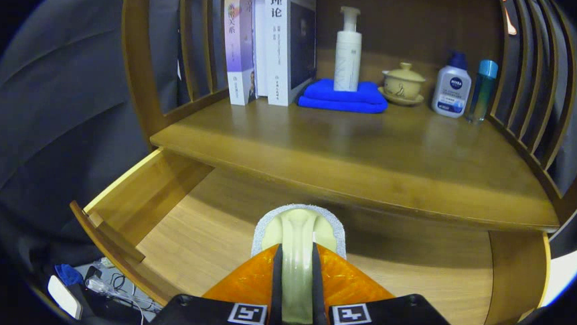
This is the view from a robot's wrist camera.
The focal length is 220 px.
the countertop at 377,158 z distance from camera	0.214 m
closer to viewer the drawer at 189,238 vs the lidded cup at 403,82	the drawer
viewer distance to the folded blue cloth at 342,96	0.314 m
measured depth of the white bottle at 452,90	0.274 m
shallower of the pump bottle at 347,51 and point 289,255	point 289,255
